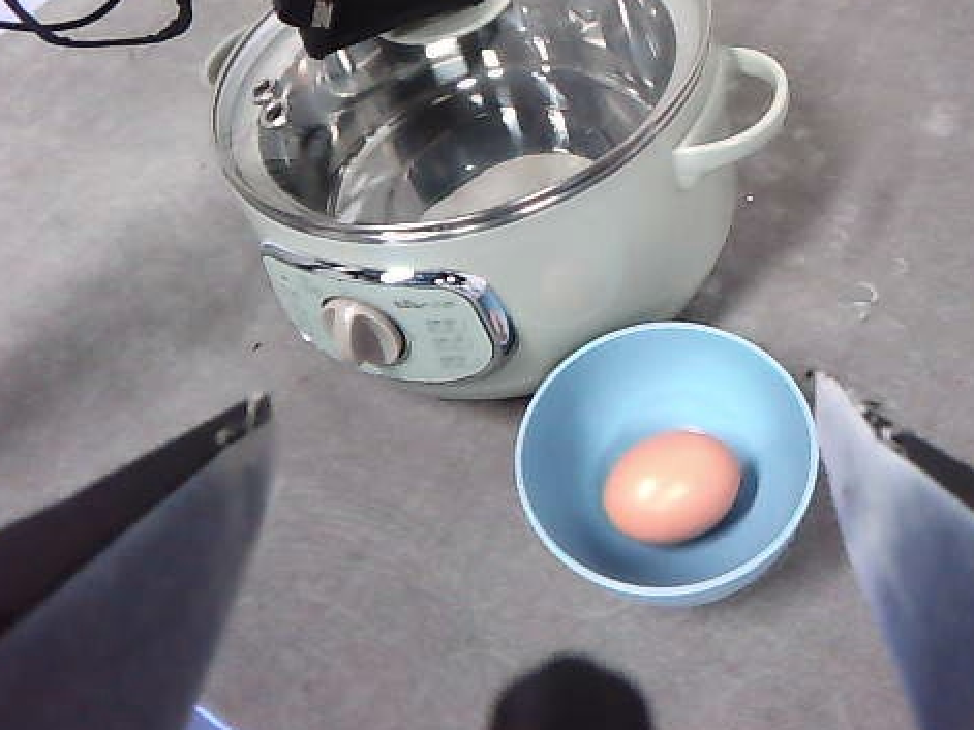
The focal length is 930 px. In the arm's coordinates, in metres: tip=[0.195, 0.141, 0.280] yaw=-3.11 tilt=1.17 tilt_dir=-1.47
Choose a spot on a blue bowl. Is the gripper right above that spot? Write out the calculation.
Blue bowl: pixel (561, 470)
Where the gripper would land: below the picture
Offset right in the picture: about -0.035 m
Offset up in the picture: about 0.137 m
Picture right, in the arm's axes = (cos(yaw), sin(yaw)) = (cos(-3.11), sin(-3.11)) = (-1.000, -0.032)
Picture up, in the arm's axes = (-sin(yaw), cos(yaw)) = (0.032, -1.000)
Move = offset right * picture right + offset up * picture up = -0.035 * (-1.000, -0.032) + 0.137 * (0.032, -1.000) = (0.039, -0.136) m
Goal = tip + move = (0.195, 0.141) + (0.039, -0.136) = (0.234, 0.005) m
Distance to move = sqrt(0.039^2 + (-0.136)^2) = 0.141 m
Lined up (within 0.02 m)? 0.141 >= 0.02, so no
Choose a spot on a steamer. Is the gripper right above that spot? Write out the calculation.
Steamer: pixel (561, 245)
Where the gripper would land: below the picture
Offset right in the picture: about -0.022 m
Offset up in the picture: about 0.187 m
Picture right, in the arm's axes = (cos(yaw), sin(yaw)) = (cos(-3.11), sin(-3.11)) = (-1.000, -0.032)
Picture up, in the arm's axes = (-sin(yaw), cos(yaw)) = (0.032, -1.000)
Move = offset right * picture right + offset up * picture up = -0.022 * (-1.000, -0.032) + 0.187 * (0.032, -1.000) = (0.028, -0.186) m
Goal = tip + move = (0.195, 0.141) + (0.028, -0.186) = (0.223, -0.045) m
Distance to move = sqrt(0.028^2 + (-0.186)^2) = 0.188 m
Lined up (within 0.02 m)? 0.188 >= 0.02, so no
